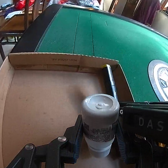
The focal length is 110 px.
The small white bottle at x=99, y=117 measures 1.2 inches across.
Along the camera's viewing axis, the shallow cardboard box at x=43, y=61 is 6.4 inches out.
The small white bottle at x=99, y=117 has a depth from the camera of 3.5 inches.
